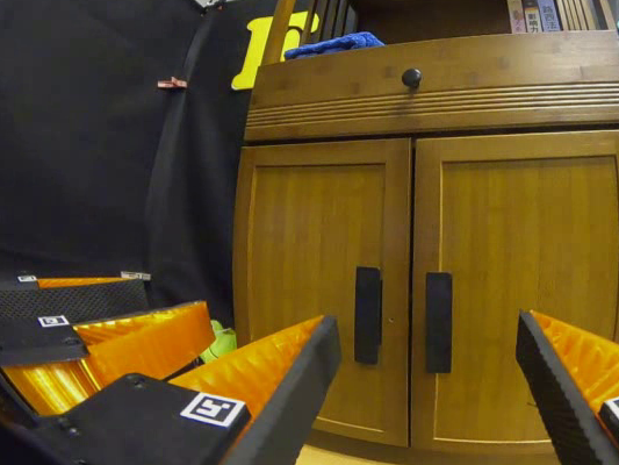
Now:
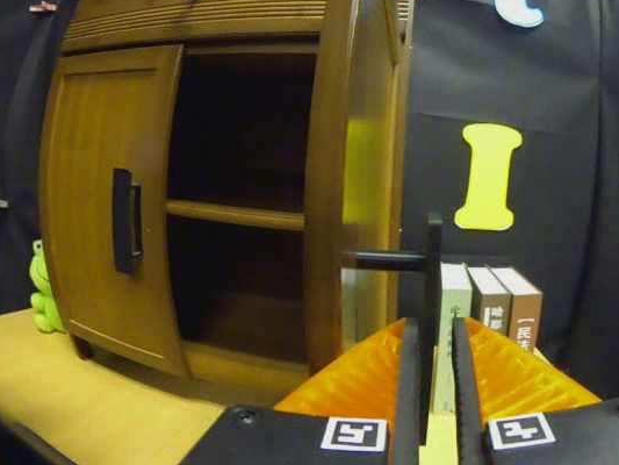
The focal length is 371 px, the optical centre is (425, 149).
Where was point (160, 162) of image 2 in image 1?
[403, 255]
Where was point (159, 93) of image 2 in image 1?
[394, 187]
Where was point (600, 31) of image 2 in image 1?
out of view
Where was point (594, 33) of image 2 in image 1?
out of view
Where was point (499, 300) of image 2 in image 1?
out of view
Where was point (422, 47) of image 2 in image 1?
hidden
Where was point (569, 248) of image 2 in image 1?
out of view
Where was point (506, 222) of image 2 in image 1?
out of view
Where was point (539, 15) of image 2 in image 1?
out of view
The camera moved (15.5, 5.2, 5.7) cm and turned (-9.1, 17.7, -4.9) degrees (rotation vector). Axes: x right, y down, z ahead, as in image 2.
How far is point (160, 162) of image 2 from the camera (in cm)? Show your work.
Match in image 1: (403, 255)
Lens distortion: too large to triangulate
Depth by eye ≈ 37.5 cm
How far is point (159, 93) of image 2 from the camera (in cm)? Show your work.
Match in image 1: (394, 187)
Lens distortion: too large to triangulate
Depth by eye ≈ 37.6 cm
